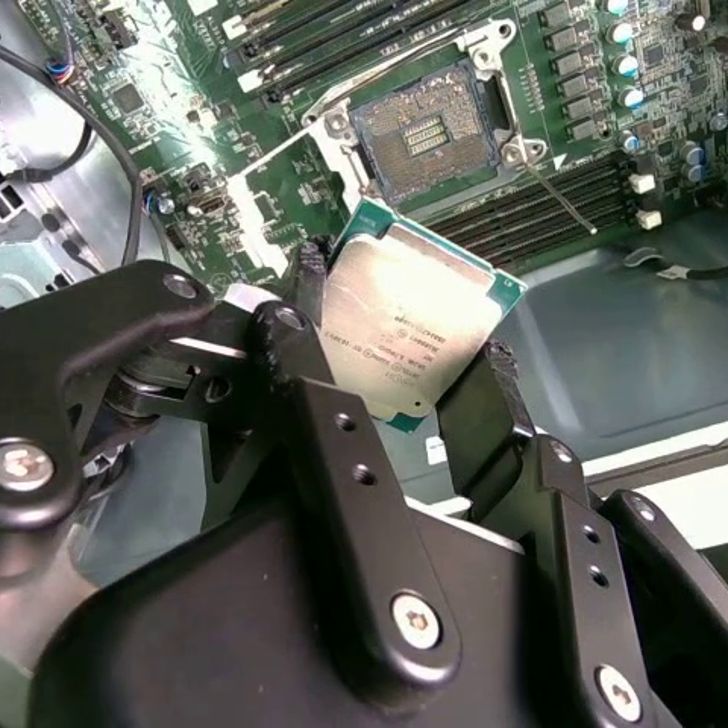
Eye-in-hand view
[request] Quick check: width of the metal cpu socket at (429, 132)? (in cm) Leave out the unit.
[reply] 5.8
